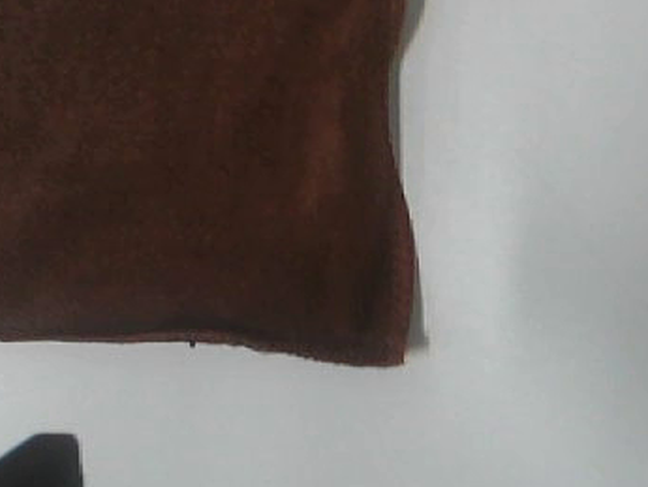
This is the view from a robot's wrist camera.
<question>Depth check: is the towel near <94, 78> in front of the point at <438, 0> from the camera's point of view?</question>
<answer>no</answer>
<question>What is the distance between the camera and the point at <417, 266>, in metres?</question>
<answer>around 0.221 m</answer>
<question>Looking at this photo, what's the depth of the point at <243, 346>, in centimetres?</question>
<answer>around 24.3 cm</answer>
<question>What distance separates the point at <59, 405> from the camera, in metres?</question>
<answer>around 0.276 m</answer>
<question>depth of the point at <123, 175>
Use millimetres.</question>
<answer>around 247 mm</answer>
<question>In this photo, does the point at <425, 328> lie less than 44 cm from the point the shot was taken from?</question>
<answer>yes</answer>
